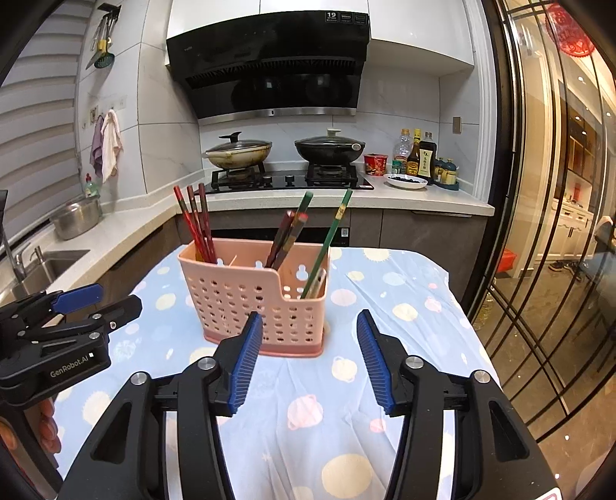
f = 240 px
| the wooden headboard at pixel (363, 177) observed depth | not in this picture |
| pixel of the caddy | (250, 298) |
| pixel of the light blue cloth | (392, 307) |
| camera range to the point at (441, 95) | 1018 mm |
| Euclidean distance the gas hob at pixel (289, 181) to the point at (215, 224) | 336 mm |
